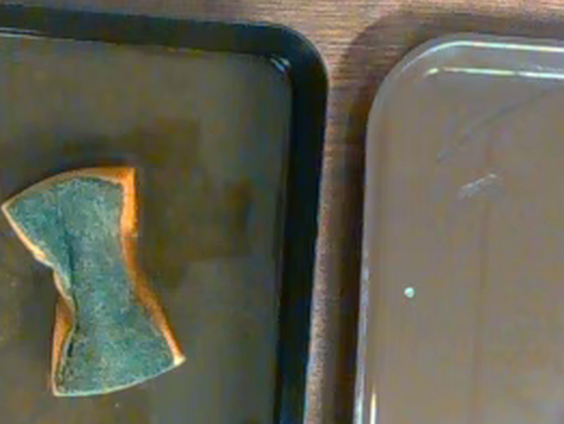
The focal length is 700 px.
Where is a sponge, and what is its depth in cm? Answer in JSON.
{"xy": [72, 214], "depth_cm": 28.2}
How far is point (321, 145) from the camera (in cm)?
30.2
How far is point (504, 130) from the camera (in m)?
0.348
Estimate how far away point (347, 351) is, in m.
0.345
